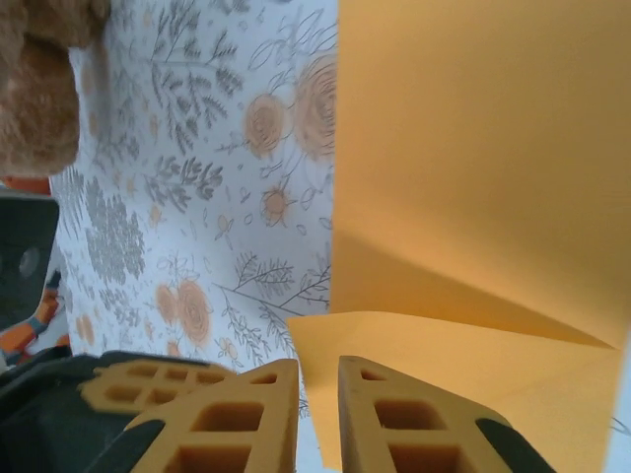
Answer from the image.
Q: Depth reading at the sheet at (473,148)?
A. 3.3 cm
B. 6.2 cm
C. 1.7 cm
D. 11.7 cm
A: D. 11.7 cm
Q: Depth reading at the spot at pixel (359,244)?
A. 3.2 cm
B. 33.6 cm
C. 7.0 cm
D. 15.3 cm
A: D. 15.3 cm
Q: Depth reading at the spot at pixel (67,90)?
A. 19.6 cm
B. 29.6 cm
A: B. 29.6 cm
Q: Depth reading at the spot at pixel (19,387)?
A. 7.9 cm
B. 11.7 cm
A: B. 11.7 cm
